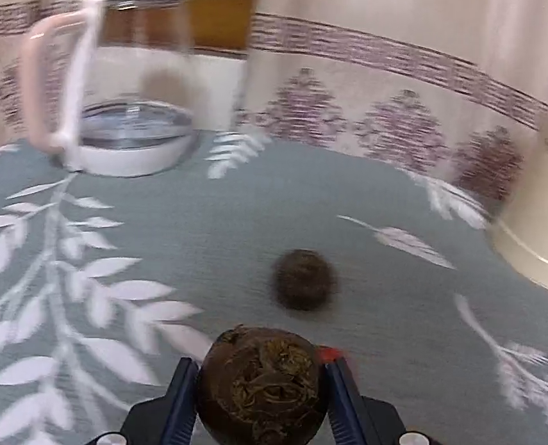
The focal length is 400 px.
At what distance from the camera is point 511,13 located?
47.4cm

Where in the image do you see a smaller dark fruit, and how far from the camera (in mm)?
[303, 278], 246 mm

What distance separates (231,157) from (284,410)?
36.8 cm

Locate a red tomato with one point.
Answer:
[328,352]

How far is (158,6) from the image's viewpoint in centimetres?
32.1

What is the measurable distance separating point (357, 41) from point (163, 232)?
39.8 cm

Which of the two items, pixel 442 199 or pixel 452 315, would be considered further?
pixel 442 199

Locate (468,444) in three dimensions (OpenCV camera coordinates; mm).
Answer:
(111, 120, 175)

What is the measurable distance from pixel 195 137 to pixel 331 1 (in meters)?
0.264

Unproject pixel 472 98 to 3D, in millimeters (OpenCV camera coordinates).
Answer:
(294, -193, 519)

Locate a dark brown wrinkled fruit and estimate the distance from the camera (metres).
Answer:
[261, 403], 0.098 metres

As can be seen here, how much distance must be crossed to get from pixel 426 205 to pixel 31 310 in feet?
1.368

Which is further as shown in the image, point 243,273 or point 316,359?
point 243,273

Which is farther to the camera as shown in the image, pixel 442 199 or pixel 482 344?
pixel 442 199

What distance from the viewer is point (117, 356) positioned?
0.611 feet

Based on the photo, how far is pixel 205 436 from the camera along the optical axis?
158mm

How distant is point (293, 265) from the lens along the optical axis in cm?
25.2

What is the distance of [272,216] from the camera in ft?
1.128

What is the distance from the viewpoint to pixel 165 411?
8.6 cm

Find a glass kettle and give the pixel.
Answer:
(128, 95)

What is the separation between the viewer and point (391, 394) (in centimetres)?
20.1
